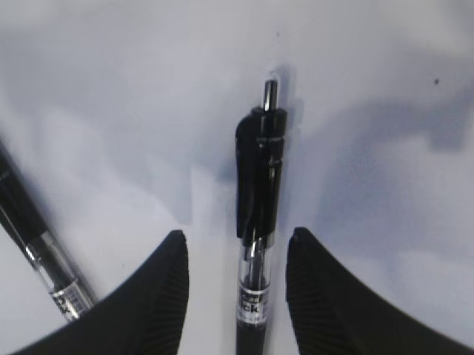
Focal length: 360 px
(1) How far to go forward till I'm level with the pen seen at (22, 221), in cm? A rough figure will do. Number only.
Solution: 2
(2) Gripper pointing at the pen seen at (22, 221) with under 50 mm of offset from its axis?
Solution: No.
